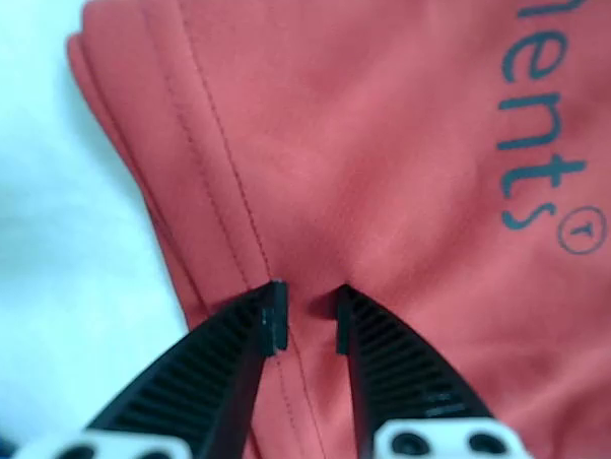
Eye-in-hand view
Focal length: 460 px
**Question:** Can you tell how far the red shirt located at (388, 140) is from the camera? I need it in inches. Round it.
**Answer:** roughly 5 in

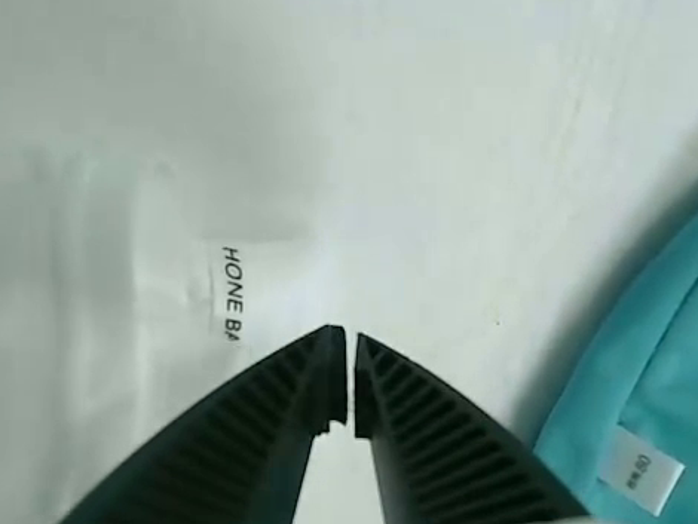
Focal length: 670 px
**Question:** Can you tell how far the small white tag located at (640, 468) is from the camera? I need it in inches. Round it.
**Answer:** roughly 6 in

